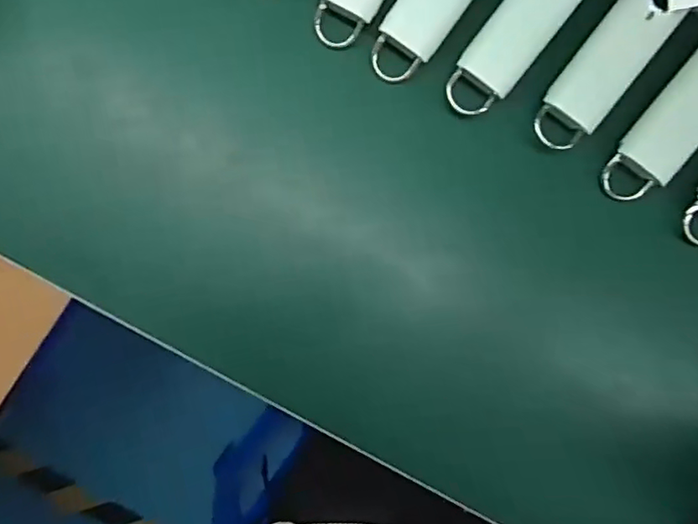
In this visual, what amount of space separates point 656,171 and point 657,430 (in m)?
0.192

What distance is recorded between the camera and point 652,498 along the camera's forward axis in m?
0.435

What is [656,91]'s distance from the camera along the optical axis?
15.91 inches

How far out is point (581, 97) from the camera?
0.400 meters

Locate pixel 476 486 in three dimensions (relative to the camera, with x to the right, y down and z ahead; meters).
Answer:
(0.104, 0.185, 0.493)

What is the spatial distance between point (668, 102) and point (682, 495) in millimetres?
279

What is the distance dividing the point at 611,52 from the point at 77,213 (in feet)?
1.455

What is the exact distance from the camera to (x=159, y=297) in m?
0.530

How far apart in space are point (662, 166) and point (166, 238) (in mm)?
410

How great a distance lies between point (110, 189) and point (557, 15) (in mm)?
386

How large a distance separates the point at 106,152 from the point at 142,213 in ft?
0.207

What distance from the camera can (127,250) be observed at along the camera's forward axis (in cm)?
51.5

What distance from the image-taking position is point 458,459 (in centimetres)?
50.4

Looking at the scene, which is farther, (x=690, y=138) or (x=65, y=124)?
(x=65, y=124)

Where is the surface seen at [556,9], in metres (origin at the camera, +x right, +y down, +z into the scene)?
(0.142, -0.175, 0.388)

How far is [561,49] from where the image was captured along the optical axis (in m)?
0.398

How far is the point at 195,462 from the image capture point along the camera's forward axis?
1.039 metres

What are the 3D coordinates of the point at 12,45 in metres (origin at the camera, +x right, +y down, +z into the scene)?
(-0.257, -0.165, 0.411)

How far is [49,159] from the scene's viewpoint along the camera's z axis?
46.3 cm
